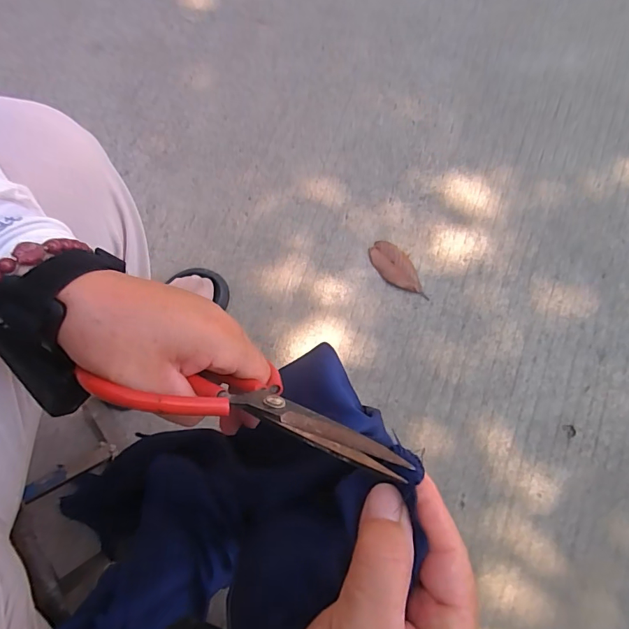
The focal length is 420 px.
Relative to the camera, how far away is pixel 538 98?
85.5 cm

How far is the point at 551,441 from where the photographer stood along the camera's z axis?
0.706 m

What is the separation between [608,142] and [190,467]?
952 millimetres

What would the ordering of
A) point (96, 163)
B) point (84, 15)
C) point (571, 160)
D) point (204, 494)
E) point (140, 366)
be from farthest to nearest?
point (84, 15) → point (571, 160) → point (204, 494) → point (96, 163) → point (140, 366)

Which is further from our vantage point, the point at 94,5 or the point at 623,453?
the point at 94,5

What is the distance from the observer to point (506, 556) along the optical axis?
0.673 m

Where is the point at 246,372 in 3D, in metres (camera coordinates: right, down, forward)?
(-0.040, 0.034, 0.249)

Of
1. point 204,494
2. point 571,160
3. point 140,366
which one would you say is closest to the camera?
point 140,366

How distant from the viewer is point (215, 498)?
423mm

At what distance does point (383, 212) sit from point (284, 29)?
43.2 cm

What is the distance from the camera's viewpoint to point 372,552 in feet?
0.577

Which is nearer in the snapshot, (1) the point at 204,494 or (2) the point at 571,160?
(1) the point at 204,494

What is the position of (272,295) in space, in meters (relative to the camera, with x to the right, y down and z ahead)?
(-0.076, -0.035, 0.775)

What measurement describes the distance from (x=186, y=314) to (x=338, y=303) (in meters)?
0.553

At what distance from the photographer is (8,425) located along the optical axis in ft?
1.187

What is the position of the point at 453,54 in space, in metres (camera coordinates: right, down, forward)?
(0.286, -0.536, 0.875)

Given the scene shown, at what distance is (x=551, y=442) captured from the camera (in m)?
0.706

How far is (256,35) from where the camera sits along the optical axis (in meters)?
0.861

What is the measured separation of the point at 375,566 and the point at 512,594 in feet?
2.148

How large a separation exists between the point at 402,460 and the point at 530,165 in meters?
0.802

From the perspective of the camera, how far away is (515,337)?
0.742m

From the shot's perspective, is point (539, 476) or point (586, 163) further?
point (586, 163)

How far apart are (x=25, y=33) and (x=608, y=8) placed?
123.8 centimetres
